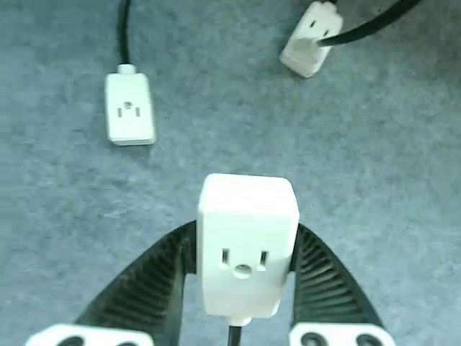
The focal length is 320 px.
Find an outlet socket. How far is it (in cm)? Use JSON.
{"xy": [246, 209], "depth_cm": 10.5}
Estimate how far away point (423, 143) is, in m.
0.28
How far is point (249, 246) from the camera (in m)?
0.11
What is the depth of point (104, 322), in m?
0.08
